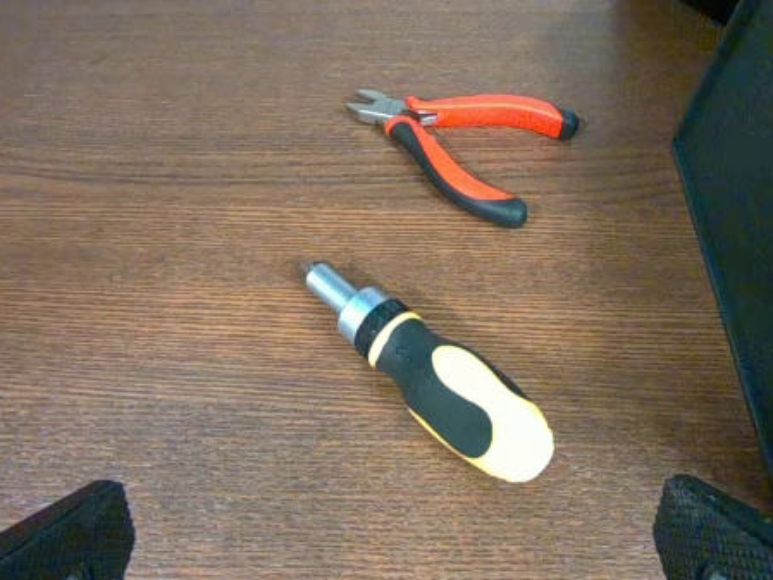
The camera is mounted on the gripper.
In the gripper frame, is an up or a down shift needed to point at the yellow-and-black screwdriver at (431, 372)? down
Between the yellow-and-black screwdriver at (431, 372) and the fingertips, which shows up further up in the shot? the yellow-and-black screwdriver at (431, 372)
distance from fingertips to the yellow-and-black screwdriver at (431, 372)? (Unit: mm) 87
